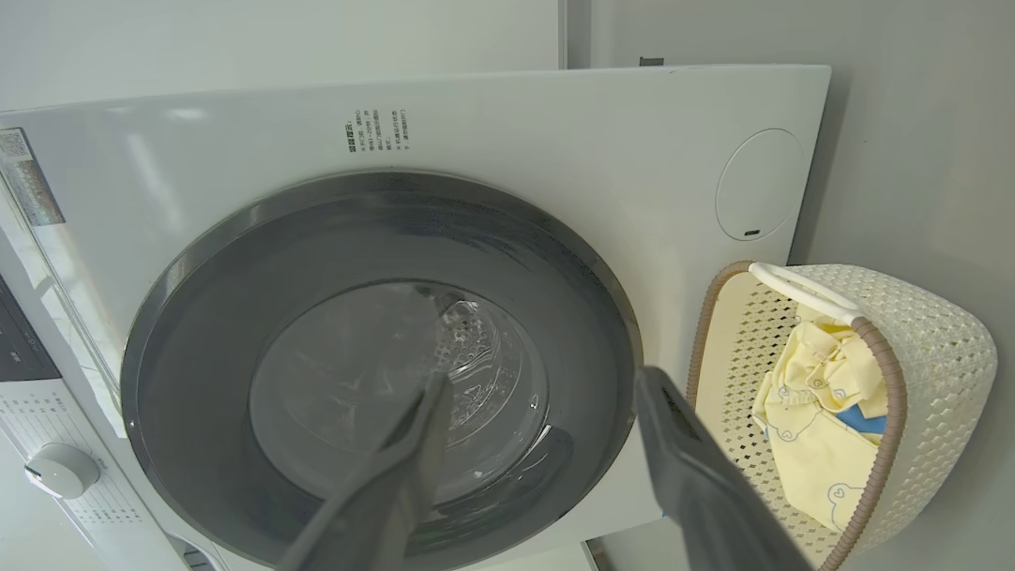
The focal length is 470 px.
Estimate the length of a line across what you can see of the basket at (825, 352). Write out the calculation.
Physical size ≈ 23.7 cm
Edges: (756, 263), (933, 492)
Apparent size = √((933 - 756)² + (492 - 263)²) = 289 px
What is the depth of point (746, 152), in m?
0.457
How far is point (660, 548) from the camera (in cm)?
109.5
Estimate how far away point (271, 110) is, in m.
0.333
